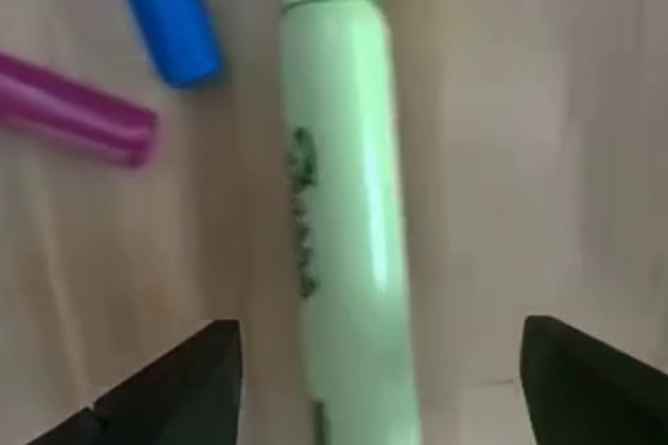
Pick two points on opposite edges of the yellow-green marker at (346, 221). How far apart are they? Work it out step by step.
True size ≈ 1.8 cm
Endpoints: (292, 225), (404, 218)
Size in pixels = √((404 - 292)² + (225 - 218)²) = 112 px
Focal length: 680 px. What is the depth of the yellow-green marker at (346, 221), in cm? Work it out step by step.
Distance from the camera = focal length · true size / size in pixels = 680 · 1.8 / 112 = 10.9 cm
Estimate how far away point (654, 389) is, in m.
0.08
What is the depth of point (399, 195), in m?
0.11
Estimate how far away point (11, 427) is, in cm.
11.7
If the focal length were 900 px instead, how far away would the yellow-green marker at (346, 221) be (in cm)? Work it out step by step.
Distance from the camera = focal length · true size / size in pixels = 900 · 1.8 / 112 = 14.5 cm
